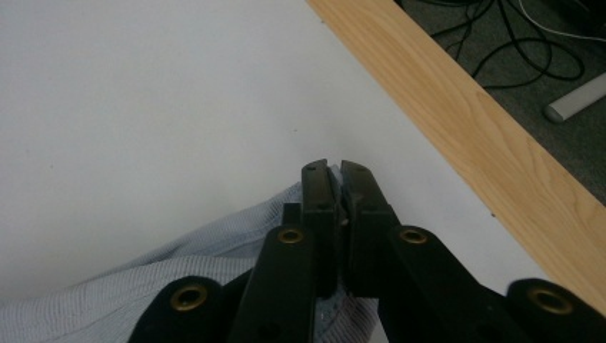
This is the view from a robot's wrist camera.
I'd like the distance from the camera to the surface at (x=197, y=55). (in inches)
Roughly 9.4 in.
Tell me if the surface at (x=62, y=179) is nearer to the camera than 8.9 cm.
No
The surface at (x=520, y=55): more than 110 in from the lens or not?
No
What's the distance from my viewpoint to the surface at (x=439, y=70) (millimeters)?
About 281 mm.
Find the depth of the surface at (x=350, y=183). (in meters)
Depth: 0.096 m.
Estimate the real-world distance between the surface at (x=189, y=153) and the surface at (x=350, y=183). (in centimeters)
Straight line: 14.0 cm.
